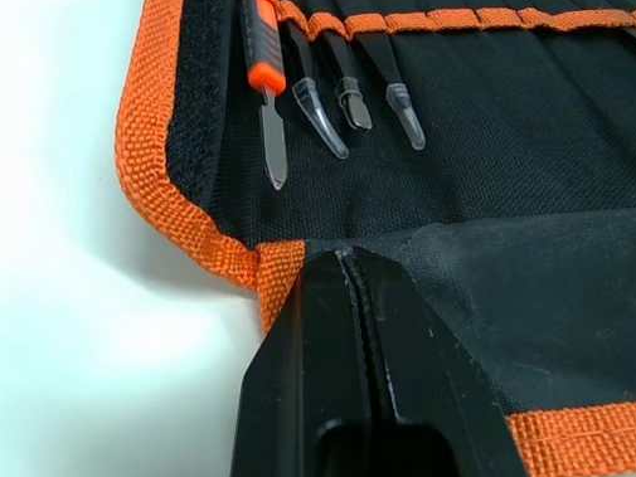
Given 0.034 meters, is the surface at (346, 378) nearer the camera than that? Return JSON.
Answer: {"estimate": false}
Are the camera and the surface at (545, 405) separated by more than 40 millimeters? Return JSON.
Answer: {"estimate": true}
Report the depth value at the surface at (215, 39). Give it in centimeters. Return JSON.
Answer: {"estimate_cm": 11.8}
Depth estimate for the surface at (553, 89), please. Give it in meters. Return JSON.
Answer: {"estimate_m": 0.151}
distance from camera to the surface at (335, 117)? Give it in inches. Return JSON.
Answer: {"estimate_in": 5.4}
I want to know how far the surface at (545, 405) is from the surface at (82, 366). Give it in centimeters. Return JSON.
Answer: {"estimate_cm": 8.4}
